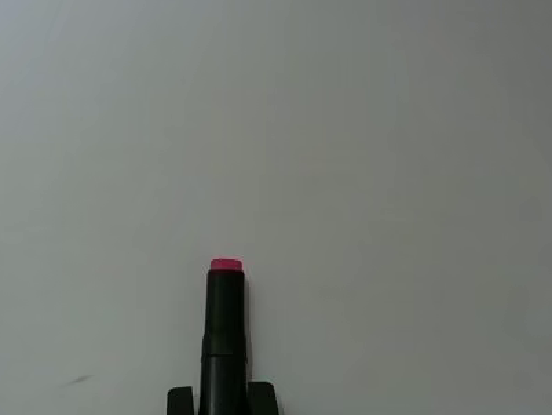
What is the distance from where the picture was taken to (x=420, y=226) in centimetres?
22.7

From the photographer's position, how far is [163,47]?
27.4 centimetres

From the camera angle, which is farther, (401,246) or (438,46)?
(438,46)

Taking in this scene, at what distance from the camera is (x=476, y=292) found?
0.21 metres

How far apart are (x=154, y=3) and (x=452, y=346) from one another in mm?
221

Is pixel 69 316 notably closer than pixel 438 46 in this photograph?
Yes

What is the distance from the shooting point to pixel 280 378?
19.0 cm

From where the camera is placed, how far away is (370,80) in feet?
0.89

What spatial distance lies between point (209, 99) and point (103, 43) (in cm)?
6.7

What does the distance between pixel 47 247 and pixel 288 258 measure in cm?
9.9

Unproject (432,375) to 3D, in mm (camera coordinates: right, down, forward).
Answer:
(55, 60, 196)

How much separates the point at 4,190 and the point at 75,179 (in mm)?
31

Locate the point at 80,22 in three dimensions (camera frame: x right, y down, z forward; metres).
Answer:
(-0.102, -0.097, 0.280)

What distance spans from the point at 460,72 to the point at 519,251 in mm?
97

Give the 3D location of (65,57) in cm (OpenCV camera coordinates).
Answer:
(-10.7, -7.6, 26.8)

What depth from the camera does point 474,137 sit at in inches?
10.03

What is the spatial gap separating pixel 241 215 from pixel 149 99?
0.253 feet

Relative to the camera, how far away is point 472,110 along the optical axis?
0.26m

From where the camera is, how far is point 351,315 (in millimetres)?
205

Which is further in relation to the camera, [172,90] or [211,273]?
[172,90]

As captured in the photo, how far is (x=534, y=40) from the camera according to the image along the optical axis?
11.41 inches
